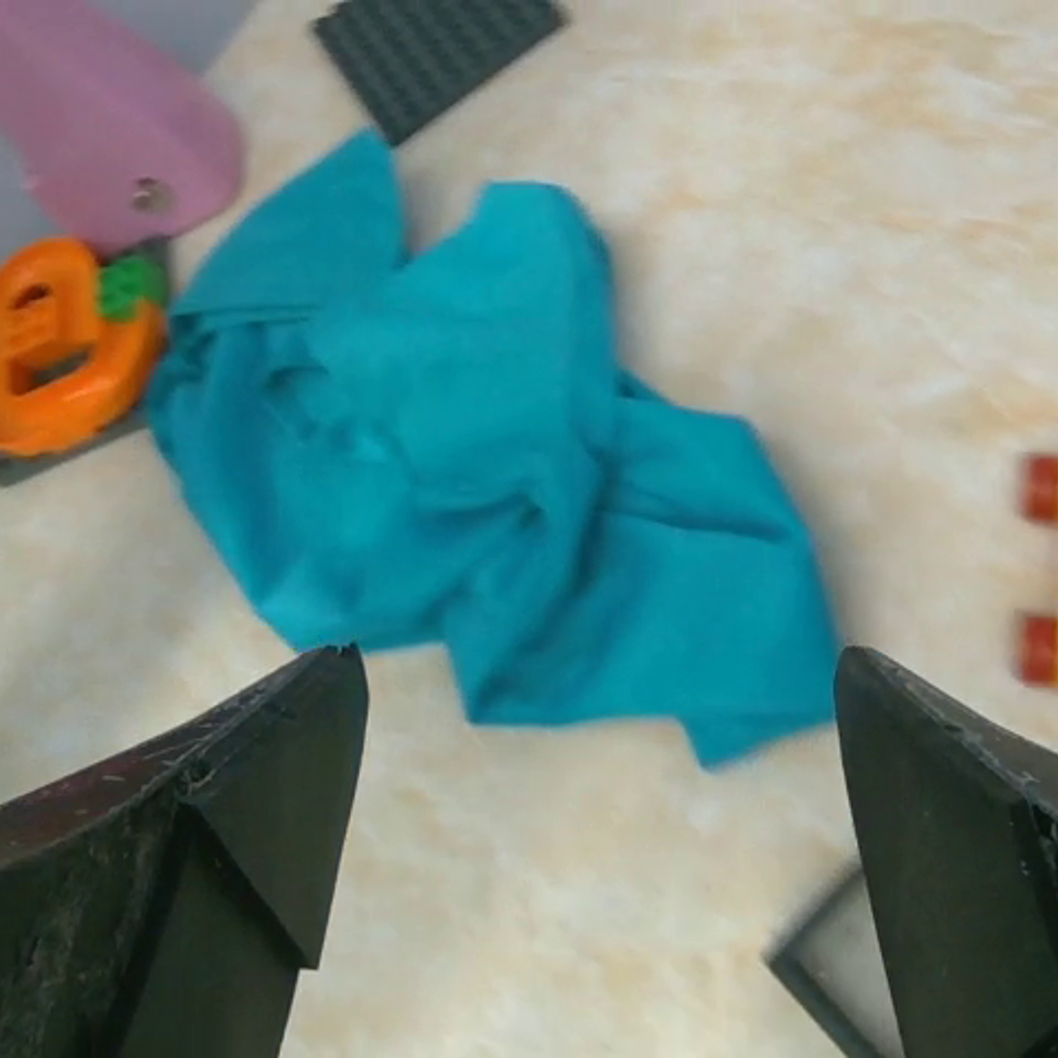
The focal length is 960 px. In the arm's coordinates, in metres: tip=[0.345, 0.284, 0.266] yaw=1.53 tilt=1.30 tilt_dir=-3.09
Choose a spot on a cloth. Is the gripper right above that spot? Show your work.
Cloth: pixel (450, 490)
Spot straight below the gripper: (786, 838)
Error right in the picture: about -0.128 m
Error up in the picture: about 0.142 m
Picture right, in the arm's axes = (cos(yaw), sin(yaw)) = (cos(1.53), sin(1.53)) = (0.041, 0.999)
Picture up, in the arm's axes = (-sin(yaw), cos(yaw)) = (-0.999, 0.041)
Move = error right * picture right + error up * picture up = -0.128 * (0.041, 0.999) + 0.142 * (-0.999, 0.041) = (-0.147, -0.122) m
New position = tip + move = (0.345, 0.284) + (-0.147, -0.122) = (0.198, 0.162) m
Distance to move = sqrt((-0.147)^2 + (-0.122)^2) = 0.191 m
Lined up (within 0.02 m)? 0.191 >= 0.02, so no
